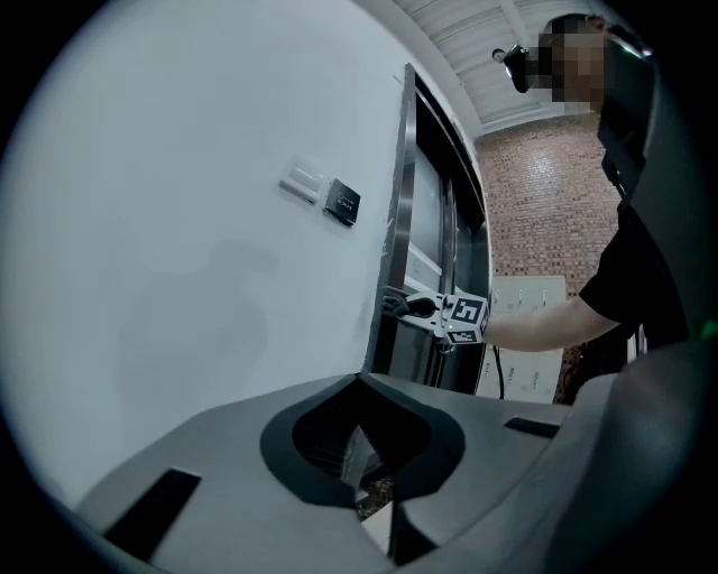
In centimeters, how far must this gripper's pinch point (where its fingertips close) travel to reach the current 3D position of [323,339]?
24.1

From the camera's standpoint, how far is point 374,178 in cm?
43.8

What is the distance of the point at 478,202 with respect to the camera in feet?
4.88

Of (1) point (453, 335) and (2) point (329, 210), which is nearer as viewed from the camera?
(1) point (453, 335)

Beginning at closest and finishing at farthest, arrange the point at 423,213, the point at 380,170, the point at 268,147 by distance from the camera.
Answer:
the point at 268,147 → the point at 380,170 → the point at 423,213

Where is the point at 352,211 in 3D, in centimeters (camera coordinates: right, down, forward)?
(-1.2, -16.5, 37.5)

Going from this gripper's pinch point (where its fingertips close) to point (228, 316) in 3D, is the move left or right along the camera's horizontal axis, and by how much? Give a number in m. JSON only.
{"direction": "left", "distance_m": 0.208}

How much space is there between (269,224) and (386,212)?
0.33m

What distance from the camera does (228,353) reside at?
21.7 cm

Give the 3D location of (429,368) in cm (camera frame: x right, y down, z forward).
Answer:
(50.7, 61.3, 107.7)

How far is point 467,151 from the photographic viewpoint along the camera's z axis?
4.417 feet

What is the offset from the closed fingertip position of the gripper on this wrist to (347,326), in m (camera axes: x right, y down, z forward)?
(-0.032, 0.045, 0.258)

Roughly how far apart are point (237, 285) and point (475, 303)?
419 millimetres

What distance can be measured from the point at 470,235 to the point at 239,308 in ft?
7.57

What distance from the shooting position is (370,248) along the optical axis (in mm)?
422

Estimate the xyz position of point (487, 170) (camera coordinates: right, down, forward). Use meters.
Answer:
(2.247, -1.940, 2.192)

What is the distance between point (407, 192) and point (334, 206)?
0.28m

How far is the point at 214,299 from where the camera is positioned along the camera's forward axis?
210mm

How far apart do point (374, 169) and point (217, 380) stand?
607 millimetres

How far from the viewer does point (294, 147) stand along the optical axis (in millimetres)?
287

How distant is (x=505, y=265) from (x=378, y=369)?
2.46m

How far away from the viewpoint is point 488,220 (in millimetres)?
2042

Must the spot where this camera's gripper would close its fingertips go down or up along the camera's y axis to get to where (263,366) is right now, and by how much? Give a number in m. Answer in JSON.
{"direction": "down", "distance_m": 0.090}

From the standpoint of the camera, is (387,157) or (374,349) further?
(387,157)

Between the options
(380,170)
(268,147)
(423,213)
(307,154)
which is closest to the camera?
(268,147)

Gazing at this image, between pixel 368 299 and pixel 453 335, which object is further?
pixel 368 299

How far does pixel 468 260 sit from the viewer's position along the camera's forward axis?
1688 millimetres
